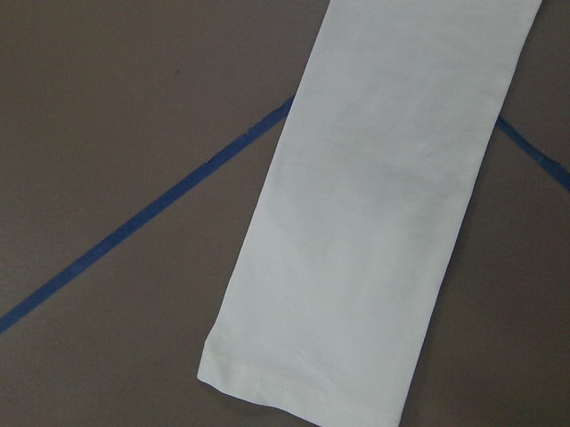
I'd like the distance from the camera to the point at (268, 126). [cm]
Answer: about 28.8 cm
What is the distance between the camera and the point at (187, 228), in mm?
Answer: about 276 mm
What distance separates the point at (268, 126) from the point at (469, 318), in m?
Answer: about 0.176 m
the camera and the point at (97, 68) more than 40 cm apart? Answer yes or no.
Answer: no
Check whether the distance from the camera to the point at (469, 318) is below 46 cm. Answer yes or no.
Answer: yes
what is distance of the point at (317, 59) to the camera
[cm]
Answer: about 29.5 cm
